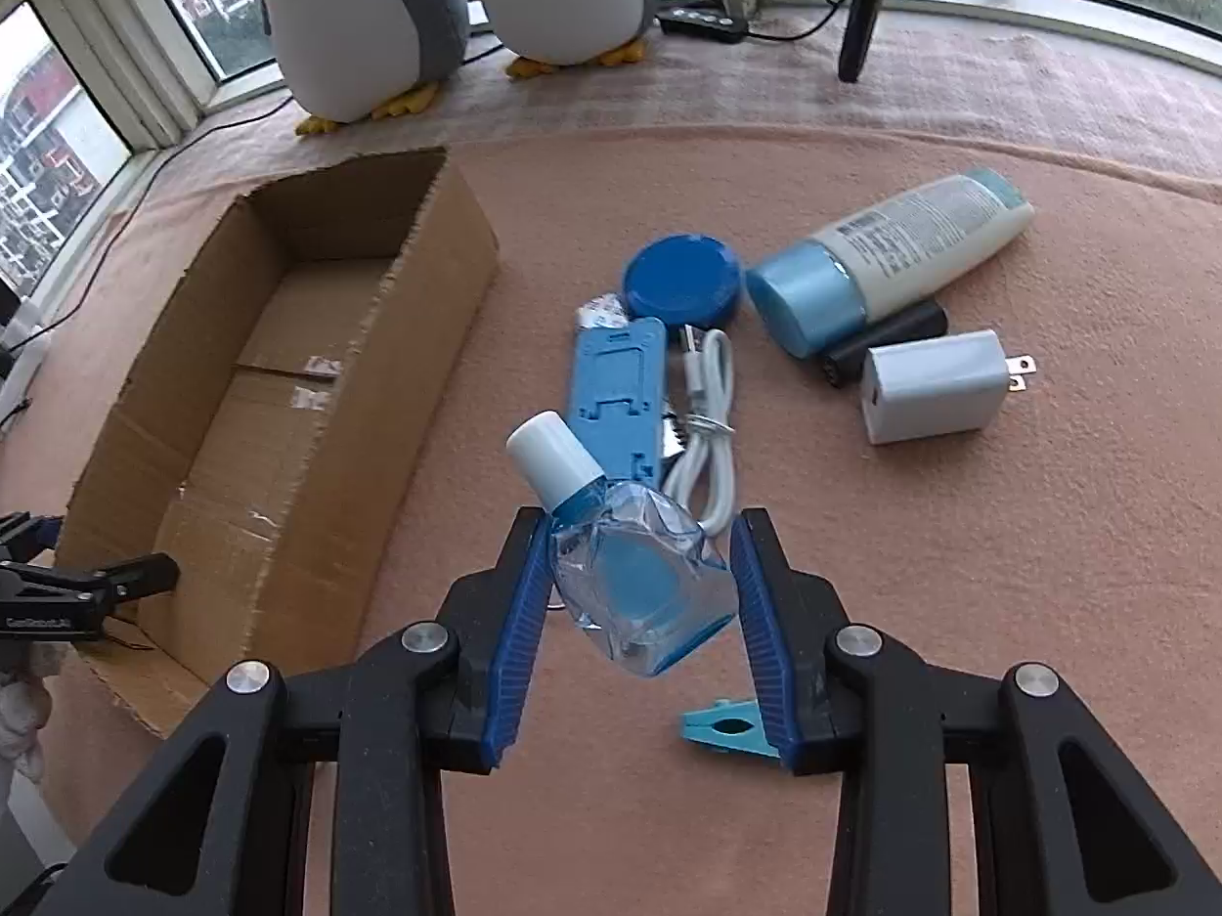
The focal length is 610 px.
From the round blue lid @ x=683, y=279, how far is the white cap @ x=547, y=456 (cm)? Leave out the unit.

14.2

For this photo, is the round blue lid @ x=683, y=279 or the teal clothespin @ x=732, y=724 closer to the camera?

teal clothespin

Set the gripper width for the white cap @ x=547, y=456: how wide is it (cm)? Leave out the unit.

1.3

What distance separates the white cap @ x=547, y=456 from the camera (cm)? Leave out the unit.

11.9

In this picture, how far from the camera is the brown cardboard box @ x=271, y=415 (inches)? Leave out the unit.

10.5

